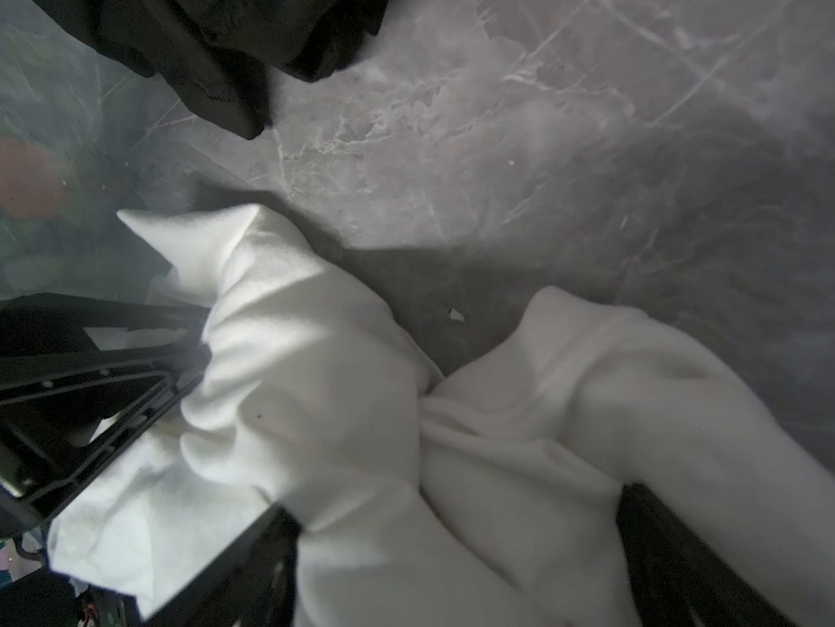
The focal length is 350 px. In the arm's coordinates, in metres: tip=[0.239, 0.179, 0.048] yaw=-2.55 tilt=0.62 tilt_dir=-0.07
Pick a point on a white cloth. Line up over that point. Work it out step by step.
White cloth: pixel (600, 404)
Where the gripper would land: (509, 440)
Error right in the picture ≈ 0.032 m
Error up in the picture ≈ 0.027 m
Picture right, in the arm's axes = (cos(yaw), sin(yaw)) = (cos(-2.55), sin(-2.55)) = (-0.830, -0.558)
Picture up, in the arm's axes = (-sin(yaw), cos(yaw)) = (0.558, -0.830)
Move = error right × picture right + error up × picture up = 0.032 × (-0.830, -0.558) + 0.027 × (0.558, -0.830) = (-0.011, -0.040) m
Goal = tip + move = (0.239, 0.179) + (-0.011, -0.040) = (0.228, 0.139) m
Distance to move = √((-0.011)² + (-0.040)²) = 0.041 m
Lined up before the move (within 0.02 m)? 0.041 ≥ 0.02, so no
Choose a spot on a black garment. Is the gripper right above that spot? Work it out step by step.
Black garment: pixel (298, 26)
Where the gripper would land: (509, 440)
Error right in the picture ≈ -0.043 m
Error up in the picture ≈ 0.119 m
Picture right, in the arm's axes = (cos(yaw), sin(yaw)) = (cos(-2.55), sin(-2.55)) = (-0.830, -0.558)
Picture up, in the arm's axes = (-sin(yaw), cos(yaw)) = (0.558, -0.830)
Move = error right × picture right + error up × picture up = -0.043 × (-0.830, -0.558) + 0.119 × (0.558, -0.830) = (0.102, -0.075) m
Goal = tip + move = (0.239, 0.179) + (0.102, -0.075) = (0.341, 0.104) m
Distance to move = √(0.102² + (-0.075)²) = 0.127 m
Lined up (within 0.02 m)? 0.127 ≥ 0.02, so no
